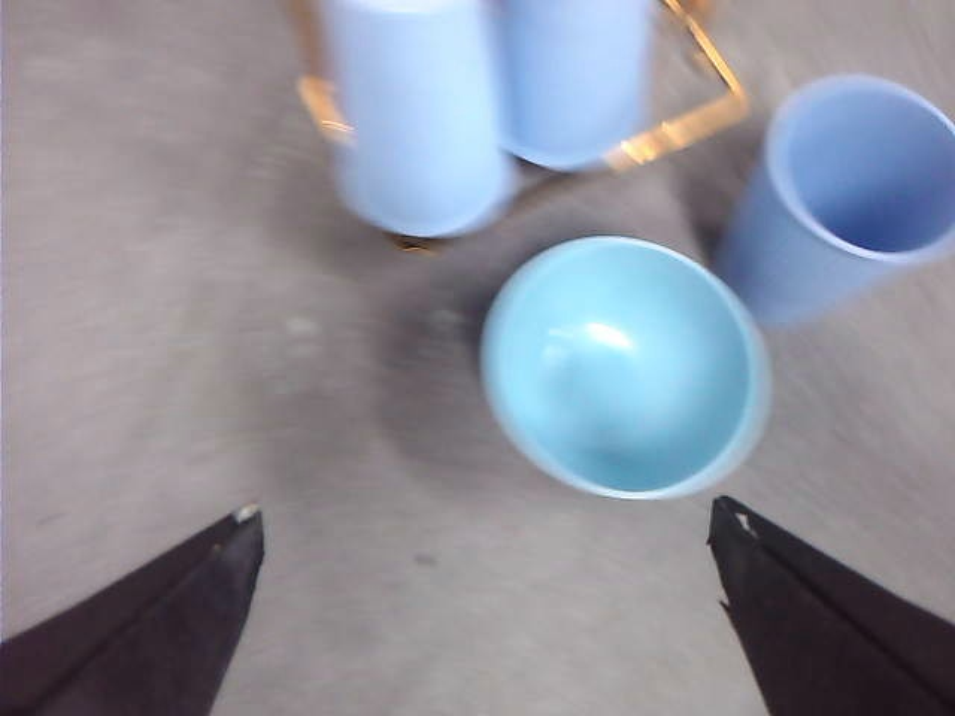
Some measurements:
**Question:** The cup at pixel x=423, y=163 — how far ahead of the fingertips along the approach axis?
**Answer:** roughly 0.20 m

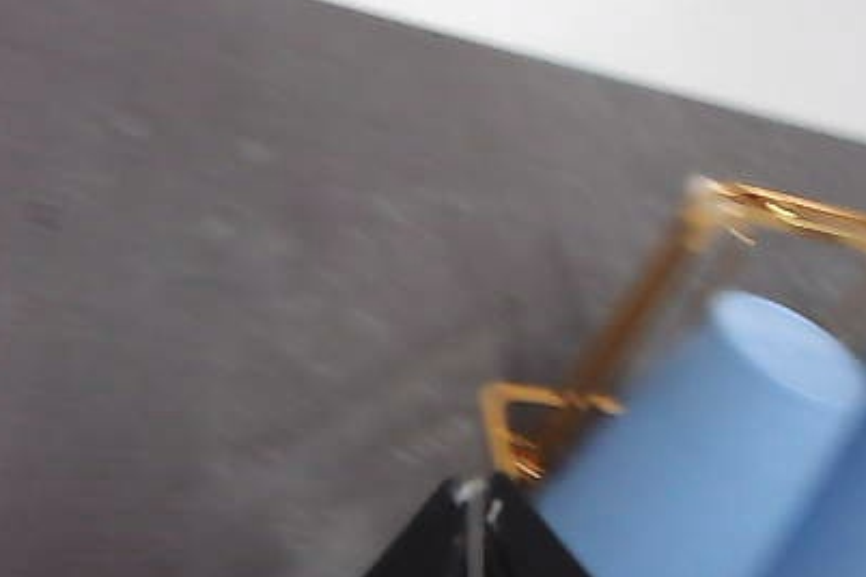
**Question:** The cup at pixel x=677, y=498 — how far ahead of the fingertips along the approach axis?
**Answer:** roughly 0.17 m

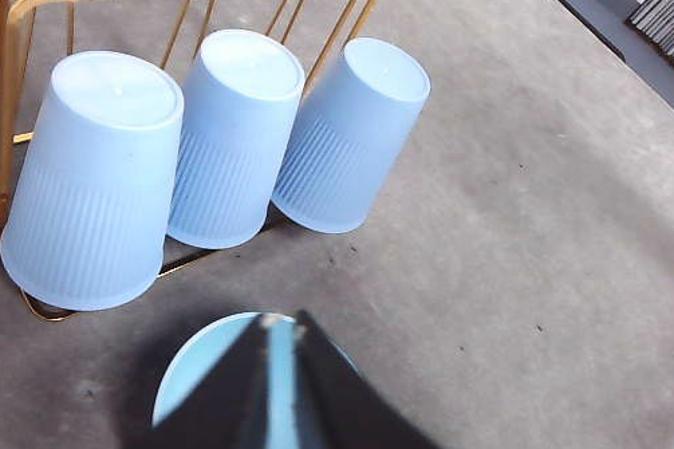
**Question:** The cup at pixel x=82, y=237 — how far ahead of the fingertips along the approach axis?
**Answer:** roughly 0.15 m

